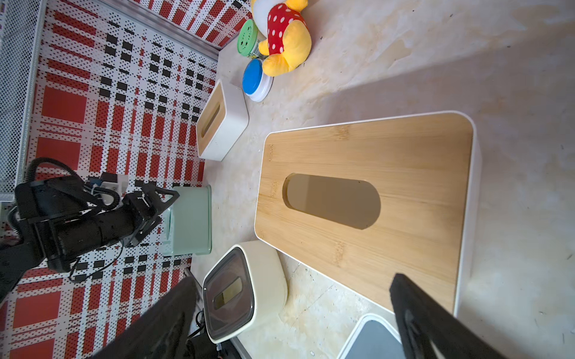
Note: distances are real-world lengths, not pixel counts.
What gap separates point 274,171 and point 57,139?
627 mm

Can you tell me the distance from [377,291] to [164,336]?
0.438ft

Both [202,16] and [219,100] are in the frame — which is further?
[202,16]

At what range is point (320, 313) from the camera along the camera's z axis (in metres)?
0.293

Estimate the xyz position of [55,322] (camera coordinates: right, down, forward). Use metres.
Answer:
(-0.612, 0.355, 0.525)

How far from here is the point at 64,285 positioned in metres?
0.533

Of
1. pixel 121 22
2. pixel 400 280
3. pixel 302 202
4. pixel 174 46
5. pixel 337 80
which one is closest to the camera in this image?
pixel 400 280

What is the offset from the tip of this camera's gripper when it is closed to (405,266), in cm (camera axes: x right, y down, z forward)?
(7.7, 0.6, 4.0)

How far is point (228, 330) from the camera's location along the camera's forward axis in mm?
341

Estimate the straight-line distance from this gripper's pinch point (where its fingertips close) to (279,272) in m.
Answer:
0.265

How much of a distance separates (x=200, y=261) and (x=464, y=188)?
2.258 feet

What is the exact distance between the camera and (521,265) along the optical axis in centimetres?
16.1

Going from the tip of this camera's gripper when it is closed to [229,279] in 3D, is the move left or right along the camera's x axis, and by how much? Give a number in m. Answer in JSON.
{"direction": "left", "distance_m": 0.108}

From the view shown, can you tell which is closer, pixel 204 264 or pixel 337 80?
pixel 337 80

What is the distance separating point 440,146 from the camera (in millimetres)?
128

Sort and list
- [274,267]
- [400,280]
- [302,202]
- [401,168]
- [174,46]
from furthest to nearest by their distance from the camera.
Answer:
[174,46]
[274,267]
[302,202]
[401,168]
[400,280]

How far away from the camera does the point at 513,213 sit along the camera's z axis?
16.7cm

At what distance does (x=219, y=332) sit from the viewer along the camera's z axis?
14.25 inches

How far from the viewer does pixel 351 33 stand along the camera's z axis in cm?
30.5

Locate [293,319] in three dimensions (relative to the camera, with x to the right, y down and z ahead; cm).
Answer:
(0.7, 21.8, 32.8)

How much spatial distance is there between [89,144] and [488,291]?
82.5 centimetres

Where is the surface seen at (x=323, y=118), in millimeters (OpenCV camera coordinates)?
(55, -88, 327)

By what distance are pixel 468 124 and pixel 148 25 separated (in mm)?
827

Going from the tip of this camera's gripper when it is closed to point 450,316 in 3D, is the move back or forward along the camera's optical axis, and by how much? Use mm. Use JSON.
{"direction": "back", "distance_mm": 24}

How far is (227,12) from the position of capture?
57.6cm

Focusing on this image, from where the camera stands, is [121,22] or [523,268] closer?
[523,268]

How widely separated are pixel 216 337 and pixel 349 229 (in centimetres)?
35.4
